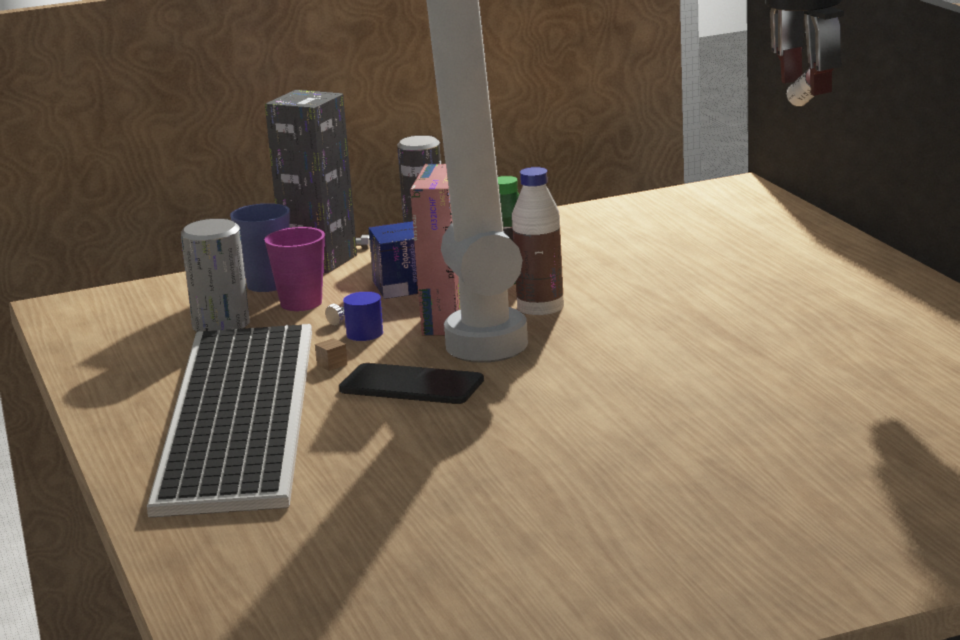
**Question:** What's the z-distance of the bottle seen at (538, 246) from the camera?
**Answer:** 2.15 m.

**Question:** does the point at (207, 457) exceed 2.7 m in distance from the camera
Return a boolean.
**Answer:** False

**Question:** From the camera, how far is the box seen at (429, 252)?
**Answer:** 2.10 m.

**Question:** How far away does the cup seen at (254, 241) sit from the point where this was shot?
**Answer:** 2.27 m.

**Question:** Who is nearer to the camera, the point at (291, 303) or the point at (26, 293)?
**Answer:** The point at (291, 303).

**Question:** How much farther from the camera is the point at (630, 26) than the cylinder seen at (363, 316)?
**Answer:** 0.65 m.

